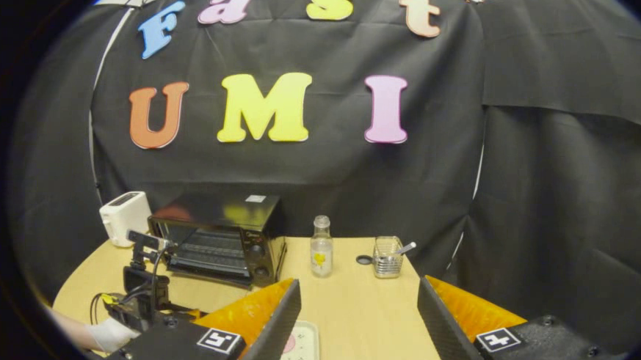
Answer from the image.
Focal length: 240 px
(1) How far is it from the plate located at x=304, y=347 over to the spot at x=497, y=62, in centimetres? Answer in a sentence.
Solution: A string stretched from the plate located at x=304, y=347 to the spot at x=497, y=62 would measure 118.4 centimetres.
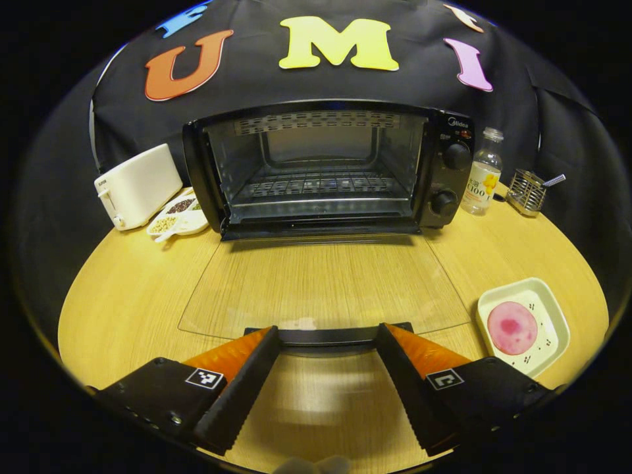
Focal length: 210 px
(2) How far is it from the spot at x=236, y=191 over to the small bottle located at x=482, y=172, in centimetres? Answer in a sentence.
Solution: A string stretched from the spot at x=236, y=191 to the small bottle located at x=482, y=172 would measure 38.1 centimetres.
